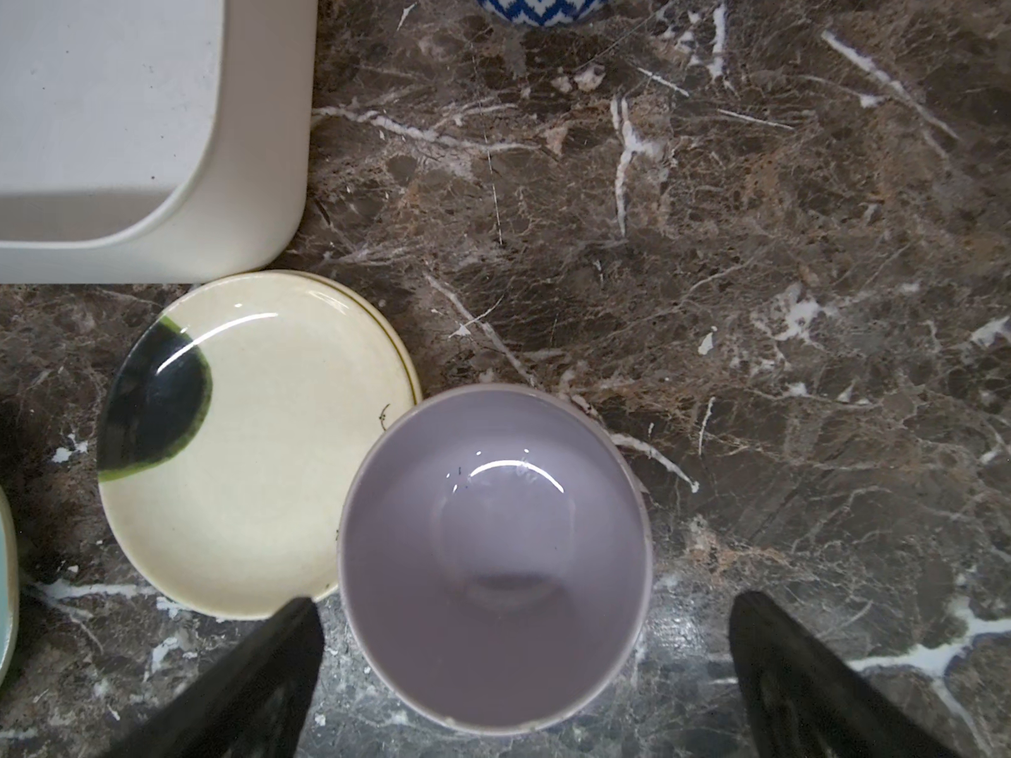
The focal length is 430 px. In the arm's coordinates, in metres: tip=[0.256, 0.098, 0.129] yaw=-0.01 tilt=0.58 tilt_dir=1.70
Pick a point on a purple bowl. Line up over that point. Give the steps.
Purple bowl: pixel (496, 527)
Going straight down, the gripper lands at: (544, 510)
Error right in the image ~ -0.024 m
Error up in the image ~ -0.008 m
Image right, in the arm's axes = (cos(yaw), sin(yaw)) = (cos(-0.01), sin(-0.01)) = (1.000, -0.010)
Image up, in the arm's axes = (-sin(yaw), cos(yaw)) = (0.010, 1.000)
Move = error right * image right + error up * image up = -0.024 * (1.000, -0.010) + (-0.008) * (0.010, 1.000) = (-0.024, -0.008) m
Target = tip + move = (0.256, 0.098) + (-0.024, -0.008) = (0.232, 0.090) m
Distance to move = sqrt((-0.024)**2 + (-0.008)**2) = 0.025 m
Lined up before moving (within 0.02 m)? 0.025 >= 0.02, so no
